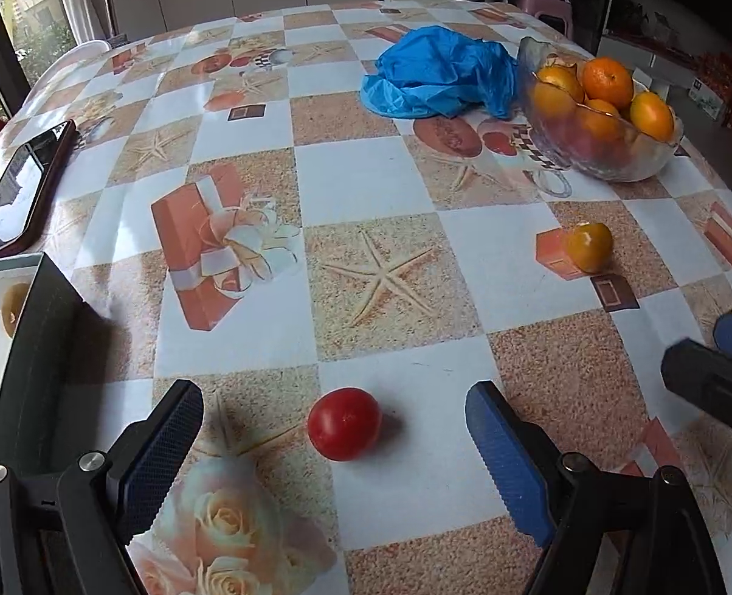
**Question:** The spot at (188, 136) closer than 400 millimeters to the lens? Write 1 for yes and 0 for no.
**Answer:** 1

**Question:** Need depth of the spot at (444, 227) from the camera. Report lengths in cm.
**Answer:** 17.0 centimeters.

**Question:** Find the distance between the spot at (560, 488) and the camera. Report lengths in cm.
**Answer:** 6.7 centimeters.

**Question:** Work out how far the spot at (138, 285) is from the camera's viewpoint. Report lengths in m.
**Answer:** 0.149 meters.

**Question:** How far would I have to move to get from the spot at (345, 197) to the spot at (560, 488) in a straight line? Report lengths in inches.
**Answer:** 6.1 inches.

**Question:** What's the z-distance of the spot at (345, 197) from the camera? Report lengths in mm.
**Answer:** 179 millimeters.

